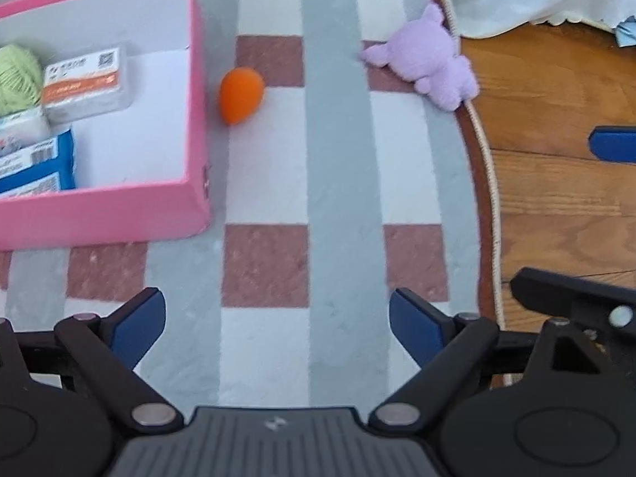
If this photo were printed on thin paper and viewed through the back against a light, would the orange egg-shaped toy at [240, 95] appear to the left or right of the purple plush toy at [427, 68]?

right

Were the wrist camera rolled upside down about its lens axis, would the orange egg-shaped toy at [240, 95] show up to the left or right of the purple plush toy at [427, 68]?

right

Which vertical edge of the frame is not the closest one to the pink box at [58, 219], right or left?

right

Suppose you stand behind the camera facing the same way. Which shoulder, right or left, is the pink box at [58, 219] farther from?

right

